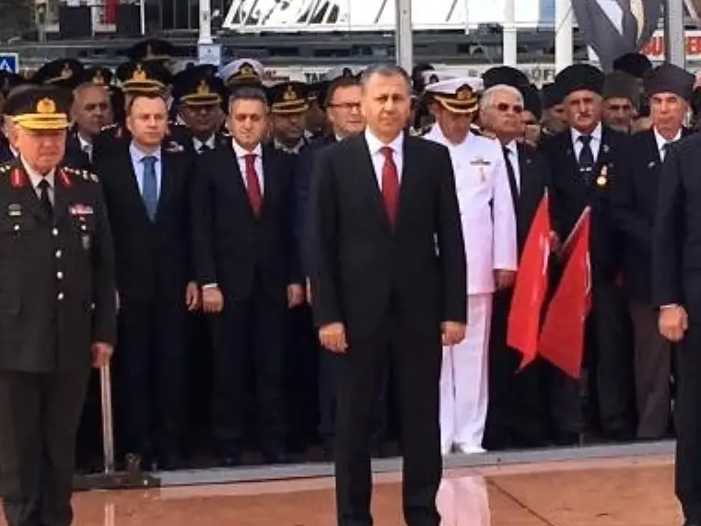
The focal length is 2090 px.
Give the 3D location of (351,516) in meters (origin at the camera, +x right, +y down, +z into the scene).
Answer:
(0.00, 0.91, 7.57)

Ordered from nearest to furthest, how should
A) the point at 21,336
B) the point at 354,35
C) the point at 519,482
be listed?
the point at 21,336 < the point at 519,482 < the point at 354,35

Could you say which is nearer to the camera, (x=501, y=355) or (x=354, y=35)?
(x=501, y=355)

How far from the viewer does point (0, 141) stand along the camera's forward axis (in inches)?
361

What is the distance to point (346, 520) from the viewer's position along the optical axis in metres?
7.58

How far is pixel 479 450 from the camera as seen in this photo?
373 inches

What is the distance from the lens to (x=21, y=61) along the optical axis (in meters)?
36.9

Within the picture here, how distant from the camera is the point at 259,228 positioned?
30.3ft

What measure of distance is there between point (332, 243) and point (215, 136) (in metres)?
2.47

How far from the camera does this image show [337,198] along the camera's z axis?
746 centimetres

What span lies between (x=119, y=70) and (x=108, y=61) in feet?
64.4

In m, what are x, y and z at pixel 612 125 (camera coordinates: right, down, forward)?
(1.28, -0.67, 10.23)

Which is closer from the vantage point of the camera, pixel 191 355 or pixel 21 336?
pixel 21 336

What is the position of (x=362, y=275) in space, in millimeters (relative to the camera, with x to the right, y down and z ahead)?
(42, 46, 7399)

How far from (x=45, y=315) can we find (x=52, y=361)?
0.53 feet

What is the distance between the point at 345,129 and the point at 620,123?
1725mm

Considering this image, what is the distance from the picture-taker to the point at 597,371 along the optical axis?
1004cm

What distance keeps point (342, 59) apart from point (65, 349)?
111ft

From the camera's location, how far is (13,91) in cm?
770

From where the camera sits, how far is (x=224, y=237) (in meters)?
9.20

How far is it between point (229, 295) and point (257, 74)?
271 centimetres

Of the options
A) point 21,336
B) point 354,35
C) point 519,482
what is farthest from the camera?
point 354,35

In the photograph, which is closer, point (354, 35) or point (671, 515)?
point (671, 515)
